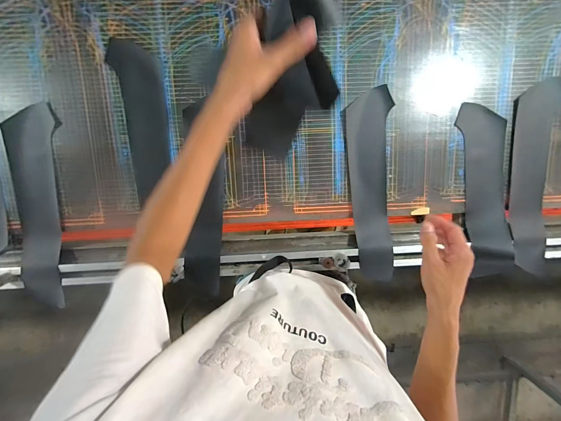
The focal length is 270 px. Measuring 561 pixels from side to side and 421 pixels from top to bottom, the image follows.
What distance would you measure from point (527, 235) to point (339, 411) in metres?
0.689

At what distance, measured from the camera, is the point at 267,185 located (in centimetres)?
65.4

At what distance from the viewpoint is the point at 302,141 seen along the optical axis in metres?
0.639

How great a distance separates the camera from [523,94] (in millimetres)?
636

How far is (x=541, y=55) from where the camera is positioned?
625 millimetres

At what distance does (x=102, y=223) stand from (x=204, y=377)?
0.530 m

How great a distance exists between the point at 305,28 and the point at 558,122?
707 mm

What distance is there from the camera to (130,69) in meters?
0.604

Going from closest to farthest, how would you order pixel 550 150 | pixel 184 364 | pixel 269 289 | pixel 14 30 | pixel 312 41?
1. pixel 184 364
2. pixel 312 41
3. pixel 269 289
4. pixel 14 30
5. pixel 550 150

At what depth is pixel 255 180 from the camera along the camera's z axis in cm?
65.1

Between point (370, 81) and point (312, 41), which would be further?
point (370, 81)

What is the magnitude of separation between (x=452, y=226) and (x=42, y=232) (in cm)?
83.1

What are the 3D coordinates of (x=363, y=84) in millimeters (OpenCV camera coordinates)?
(188, -286, 623)

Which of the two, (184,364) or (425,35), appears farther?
(425,35)

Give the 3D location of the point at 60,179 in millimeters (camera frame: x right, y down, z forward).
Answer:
(-504, -71, 630)

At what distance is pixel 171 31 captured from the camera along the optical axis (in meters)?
0.600

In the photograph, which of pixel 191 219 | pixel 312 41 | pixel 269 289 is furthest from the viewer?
pixel 269 289

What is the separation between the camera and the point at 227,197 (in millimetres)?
651

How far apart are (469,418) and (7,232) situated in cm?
248.4

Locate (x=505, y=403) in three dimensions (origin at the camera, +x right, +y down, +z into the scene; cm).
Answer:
(137.4, 117.9, 168.1)

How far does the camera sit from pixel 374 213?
2.187 feet

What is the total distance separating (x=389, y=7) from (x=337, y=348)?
0.694 meters

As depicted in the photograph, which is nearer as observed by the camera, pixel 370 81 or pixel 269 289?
pixel 269 289
